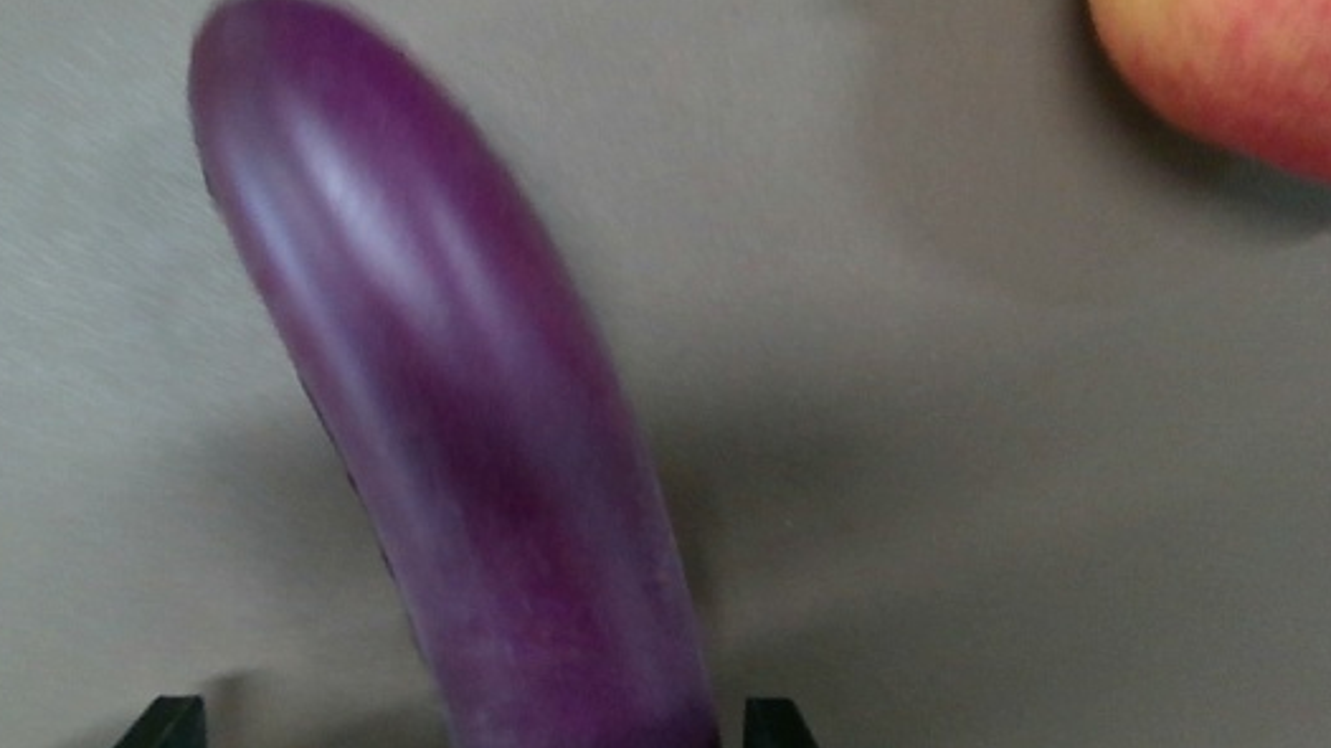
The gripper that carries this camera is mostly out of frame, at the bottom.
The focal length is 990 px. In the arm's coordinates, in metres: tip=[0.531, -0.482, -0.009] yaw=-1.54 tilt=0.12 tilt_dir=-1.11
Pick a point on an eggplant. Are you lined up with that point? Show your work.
Eggplant: at (442, 343)
Where the gripper would land: (476, 727)
Offset right in the image ≈ -0.005 m
Offset up in the image ≈ 0.065 m
Image right, in the arm's axes = (cos(yaw), sin(yaw)) = (cos(-1.54), sin(-1.54)) = (0.031, -1.000)
Image up, in the arm's axes = (-sin(yaw), cos(yaw)) = (1.000, 0.031)
Move = offset right * image right + offset up * image up = -0.005 * (0.031, -1.000) + 0.065 * (1.000, 0.031) = (0.065, 0.007) m
Goal = tip + move = (0.531, -0.482) + (0.065, 0.007) = (0.596, -0.475) m
Length of the move = sqrt(0.065^2 + 0.007^2) = 0.065 m
Lined up (within 0.02 m)? 0.065 >= 0.02, so no
